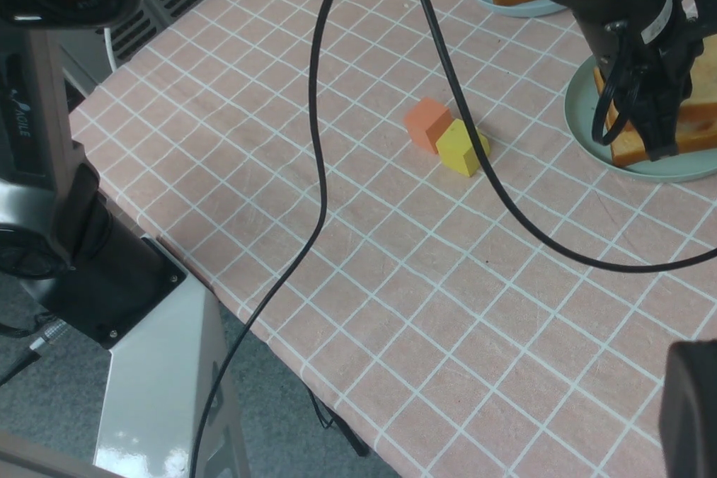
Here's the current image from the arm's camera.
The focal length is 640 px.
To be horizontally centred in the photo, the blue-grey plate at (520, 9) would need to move left.
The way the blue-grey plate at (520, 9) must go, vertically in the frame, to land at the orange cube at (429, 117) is down.
